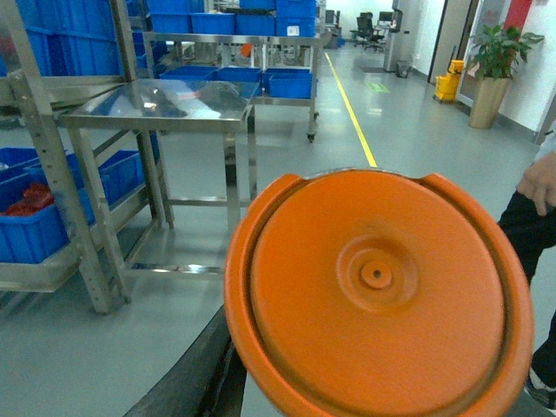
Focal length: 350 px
[INFO] range to the point at column 512, row 280: 6.6 cm.
[INFO] range to the point at column 243, row 242: 6.9 cm.
[INFO] range to the point at column 494, row 307: 6.4 cm.
[INFO] range to the point at column 135, row 72: 148.7 cm.
[INFO] range to the point at column 44, row 69: 113.5 cm.
